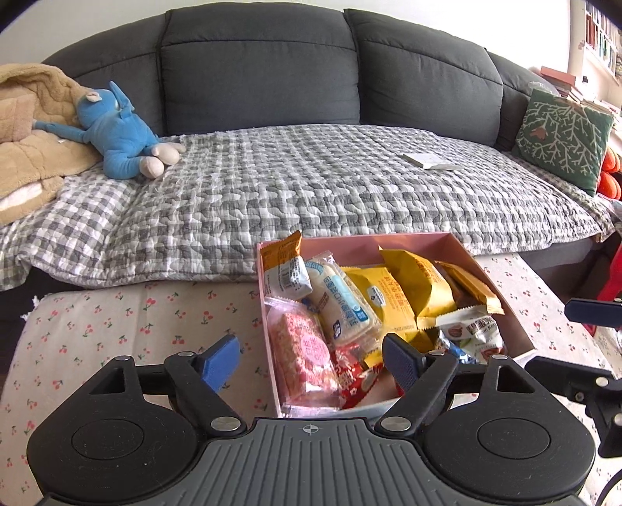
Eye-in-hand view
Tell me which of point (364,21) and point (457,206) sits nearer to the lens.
Point (457,206)
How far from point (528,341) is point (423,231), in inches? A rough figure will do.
Approx. 8 inches
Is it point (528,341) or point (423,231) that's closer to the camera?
Point (528,341)
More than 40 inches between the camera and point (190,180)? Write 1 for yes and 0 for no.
0
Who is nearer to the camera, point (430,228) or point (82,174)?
Point (430,228)
